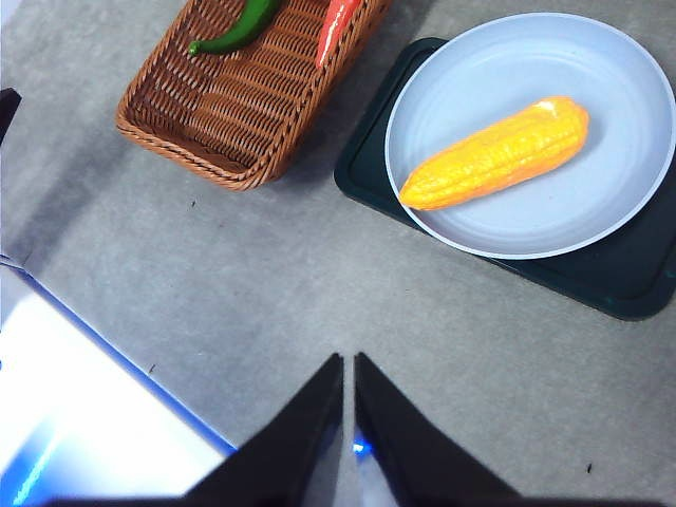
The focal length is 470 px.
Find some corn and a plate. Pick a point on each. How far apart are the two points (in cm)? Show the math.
Corn: at (495, 155), depth ≈ 32.6 cm
Plate: at (634, 190), depth ≈ 31.7 cm
Gap in the image plane ≈ 9.2 cm
Depth gap = 32.6 - 31.7 = 0.9 cm
Total distance = √(gap in the image plane² + depth gap²) = √(9.2² + 0.9²) = 9.2 cm
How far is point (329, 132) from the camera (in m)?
0.440
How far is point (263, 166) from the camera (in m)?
0.372
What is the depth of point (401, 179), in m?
0.378
